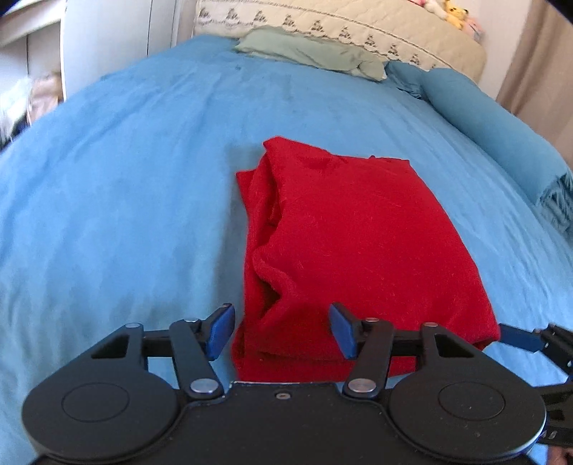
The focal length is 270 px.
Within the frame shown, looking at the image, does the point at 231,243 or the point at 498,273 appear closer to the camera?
the point at 231,243

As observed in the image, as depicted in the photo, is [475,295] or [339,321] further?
[475,295]

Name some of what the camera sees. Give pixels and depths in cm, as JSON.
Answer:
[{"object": "headboard", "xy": [358, 25], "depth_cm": 104.9}, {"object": "bed", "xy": [125, 178], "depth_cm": 23.2}]

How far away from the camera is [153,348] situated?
0.281 ft

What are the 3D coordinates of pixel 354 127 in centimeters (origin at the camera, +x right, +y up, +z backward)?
(13.1, 22.9, -45.9)

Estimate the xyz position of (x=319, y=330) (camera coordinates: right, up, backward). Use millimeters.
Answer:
(20, -46, -145)

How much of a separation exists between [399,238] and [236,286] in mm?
128

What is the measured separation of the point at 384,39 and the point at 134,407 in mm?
1730

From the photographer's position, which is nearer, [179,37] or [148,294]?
[148,294]

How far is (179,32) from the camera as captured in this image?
1081 mm

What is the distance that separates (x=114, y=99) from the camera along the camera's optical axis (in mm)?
345

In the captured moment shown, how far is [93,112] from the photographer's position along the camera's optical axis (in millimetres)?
302

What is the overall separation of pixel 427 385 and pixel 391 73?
157.2 centimetres

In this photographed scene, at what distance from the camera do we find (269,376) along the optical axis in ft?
0.464

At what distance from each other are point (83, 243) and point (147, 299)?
0.272ft

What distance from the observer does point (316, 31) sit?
1079 mm

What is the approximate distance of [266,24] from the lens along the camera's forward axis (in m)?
1.038

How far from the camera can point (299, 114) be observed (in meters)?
0.441
